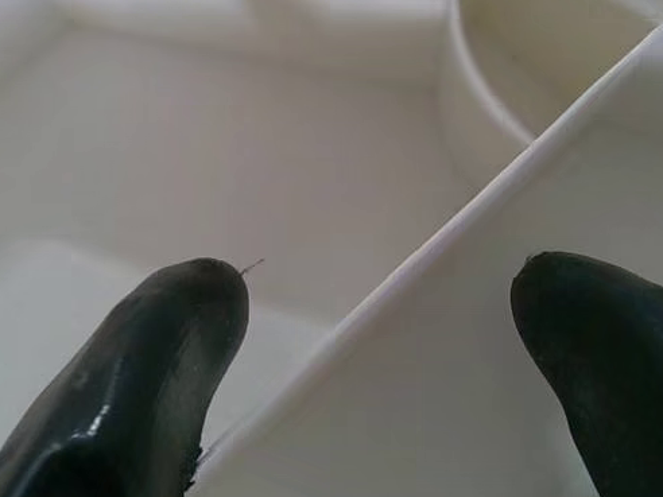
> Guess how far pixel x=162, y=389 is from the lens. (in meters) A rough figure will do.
The camera is 0.07 meters from pixel x=162, y=389.
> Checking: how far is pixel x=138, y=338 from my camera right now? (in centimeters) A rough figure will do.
Approximately 7 centimeters.
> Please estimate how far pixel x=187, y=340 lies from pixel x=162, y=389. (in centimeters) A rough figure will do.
I get 1 centimeter.
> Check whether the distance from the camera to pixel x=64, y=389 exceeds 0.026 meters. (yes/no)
Yes.
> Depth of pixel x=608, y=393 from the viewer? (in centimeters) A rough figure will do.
The camera is 7 centimeters from pixel x=608, y=393.
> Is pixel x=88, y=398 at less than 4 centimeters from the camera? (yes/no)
No.
